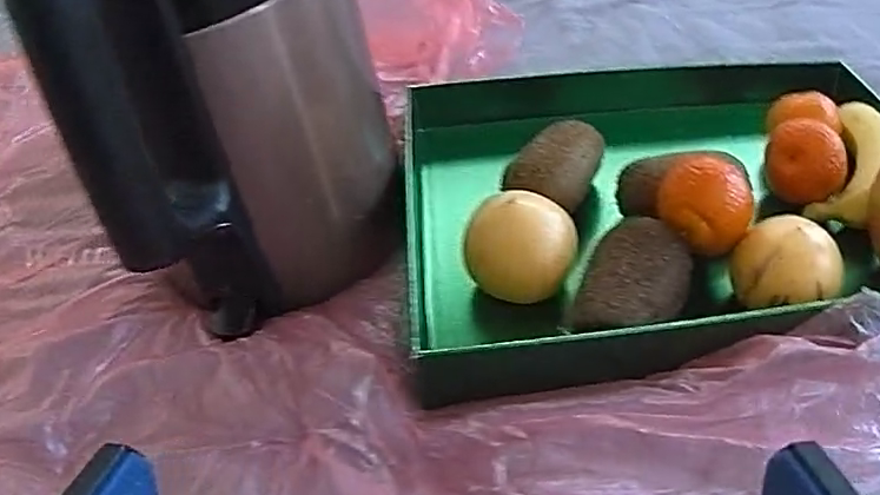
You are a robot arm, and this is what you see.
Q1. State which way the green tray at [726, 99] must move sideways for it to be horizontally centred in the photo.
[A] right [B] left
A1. B

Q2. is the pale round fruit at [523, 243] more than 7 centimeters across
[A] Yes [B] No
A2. B

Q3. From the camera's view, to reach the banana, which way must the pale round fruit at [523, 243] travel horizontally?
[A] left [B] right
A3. B

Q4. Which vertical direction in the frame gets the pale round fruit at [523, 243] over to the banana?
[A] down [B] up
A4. B

